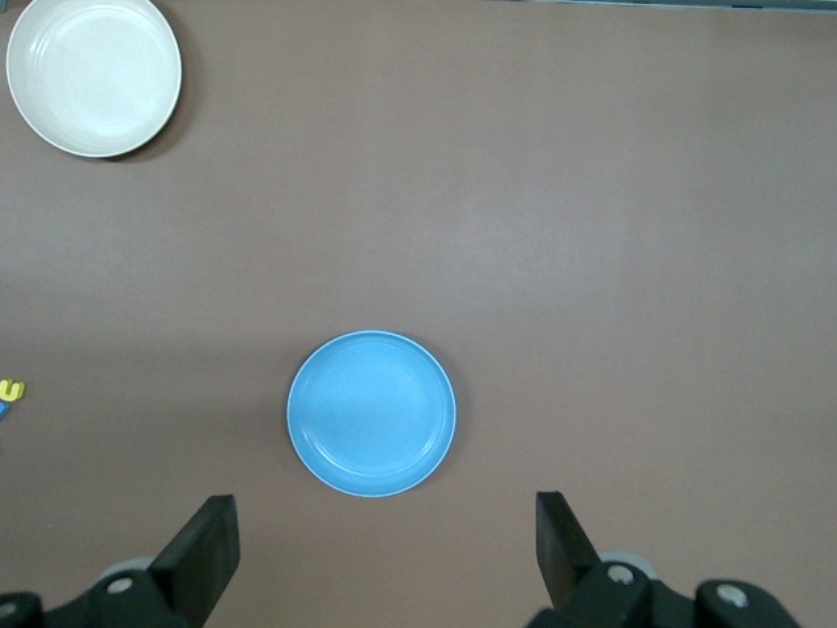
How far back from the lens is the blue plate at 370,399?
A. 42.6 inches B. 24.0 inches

B.

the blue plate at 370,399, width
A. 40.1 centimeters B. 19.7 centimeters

B.

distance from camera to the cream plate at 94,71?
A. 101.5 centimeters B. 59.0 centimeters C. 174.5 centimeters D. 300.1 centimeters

B.

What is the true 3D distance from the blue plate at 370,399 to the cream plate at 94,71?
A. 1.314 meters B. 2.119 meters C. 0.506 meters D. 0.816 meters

C.

